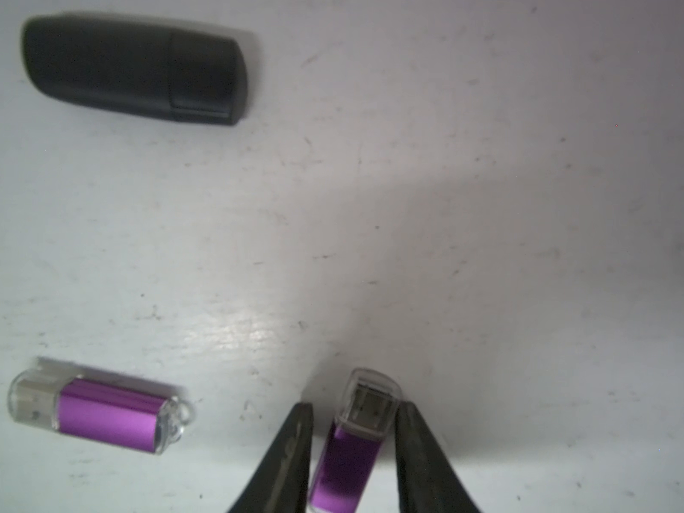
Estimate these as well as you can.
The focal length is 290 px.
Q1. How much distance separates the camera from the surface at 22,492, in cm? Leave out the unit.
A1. 10.8

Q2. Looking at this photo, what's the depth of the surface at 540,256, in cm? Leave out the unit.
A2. 8.3

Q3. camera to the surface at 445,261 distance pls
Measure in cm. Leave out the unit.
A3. 8.4

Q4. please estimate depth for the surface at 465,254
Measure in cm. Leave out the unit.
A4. 8.4

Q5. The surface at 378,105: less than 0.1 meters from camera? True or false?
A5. true

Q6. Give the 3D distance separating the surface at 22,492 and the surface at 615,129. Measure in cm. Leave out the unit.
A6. 22.4

